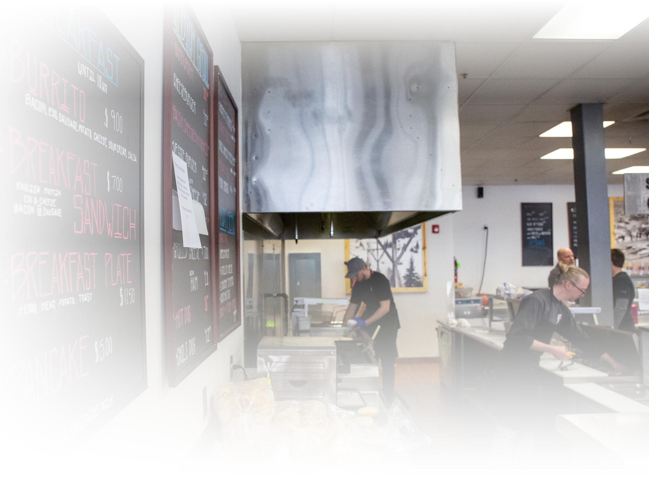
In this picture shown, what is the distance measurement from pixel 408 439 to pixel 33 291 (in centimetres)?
136

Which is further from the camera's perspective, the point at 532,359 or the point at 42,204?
the point at 532,359

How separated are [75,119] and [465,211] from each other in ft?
26.3

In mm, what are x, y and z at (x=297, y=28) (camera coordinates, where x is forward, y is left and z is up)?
(2463, 142, 1128)

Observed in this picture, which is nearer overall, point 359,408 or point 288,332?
point 359,408

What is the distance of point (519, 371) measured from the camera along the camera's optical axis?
3.23m

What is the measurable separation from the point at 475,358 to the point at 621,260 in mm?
1755

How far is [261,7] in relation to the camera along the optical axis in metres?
2.24

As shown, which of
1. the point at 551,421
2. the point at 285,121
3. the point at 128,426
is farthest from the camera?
the point at 551,421

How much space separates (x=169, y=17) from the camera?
1.17m

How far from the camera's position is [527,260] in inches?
321

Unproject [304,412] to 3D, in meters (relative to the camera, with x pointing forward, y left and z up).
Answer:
(1.61, 0.07, -0.58)

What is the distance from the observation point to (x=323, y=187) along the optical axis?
2432 millimetres

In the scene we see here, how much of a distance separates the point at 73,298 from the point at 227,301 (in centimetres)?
122

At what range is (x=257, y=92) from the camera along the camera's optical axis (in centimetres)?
247

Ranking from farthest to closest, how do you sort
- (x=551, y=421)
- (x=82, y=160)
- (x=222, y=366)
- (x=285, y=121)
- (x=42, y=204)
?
(x=551, y=421)
(x=285, y=121)
(x=222, y=366)
(x=82, y=160)
(x=42, y=204)

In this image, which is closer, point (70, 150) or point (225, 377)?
point (70, 150)

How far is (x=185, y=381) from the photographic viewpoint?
4.35ft

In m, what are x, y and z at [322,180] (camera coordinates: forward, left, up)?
(2.43, 0.01, 0.33)

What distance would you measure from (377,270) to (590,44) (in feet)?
14.4

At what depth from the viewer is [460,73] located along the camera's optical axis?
330 centimetres

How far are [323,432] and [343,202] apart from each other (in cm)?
128

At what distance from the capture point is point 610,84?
11.8 ft
